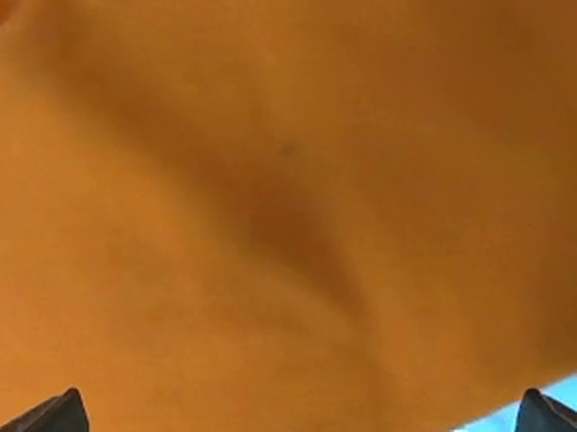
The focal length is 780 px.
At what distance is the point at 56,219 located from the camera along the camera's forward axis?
189mm

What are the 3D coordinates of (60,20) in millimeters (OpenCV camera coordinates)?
(-49, -42, 174)

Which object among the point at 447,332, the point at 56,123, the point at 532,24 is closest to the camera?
the point at 532,24

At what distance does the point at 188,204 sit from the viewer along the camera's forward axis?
0.175m

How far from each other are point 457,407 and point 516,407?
0.013 m

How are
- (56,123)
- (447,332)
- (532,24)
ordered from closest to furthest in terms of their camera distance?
(532,24) < (447,332) < (56,123)

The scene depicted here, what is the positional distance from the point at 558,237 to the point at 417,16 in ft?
0.161

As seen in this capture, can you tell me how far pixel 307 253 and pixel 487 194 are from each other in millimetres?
41

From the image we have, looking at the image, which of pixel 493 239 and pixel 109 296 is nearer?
pixel 493 239

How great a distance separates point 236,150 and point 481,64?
5.3 centimetres

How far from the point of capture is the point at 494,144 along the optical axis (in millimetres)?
147

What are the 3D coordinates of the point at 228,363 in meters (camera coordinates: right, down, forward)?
(-0.014, 0.035, 0.182)

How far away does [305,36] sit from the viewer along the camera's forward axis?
0.155 metres

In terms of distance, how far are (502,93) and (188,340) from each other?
92 millimetres

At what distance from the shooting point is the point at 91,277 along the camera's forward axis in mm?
190

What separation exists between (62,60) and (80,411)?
78 millimetres

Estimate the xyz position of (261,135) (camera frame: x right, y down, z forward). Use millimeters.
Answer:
(-5, -16, 164)

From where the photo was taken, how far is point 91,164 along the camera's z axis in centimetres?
18.1

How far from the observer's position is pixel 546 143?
0.144 meters

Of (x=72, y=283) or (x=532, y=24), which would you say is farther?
(x=72, y=283)

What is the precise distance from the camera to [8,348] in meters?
0.206

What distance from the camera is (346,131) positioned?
0.516 ft

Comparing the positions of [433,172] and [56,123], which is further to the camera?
[56,123]
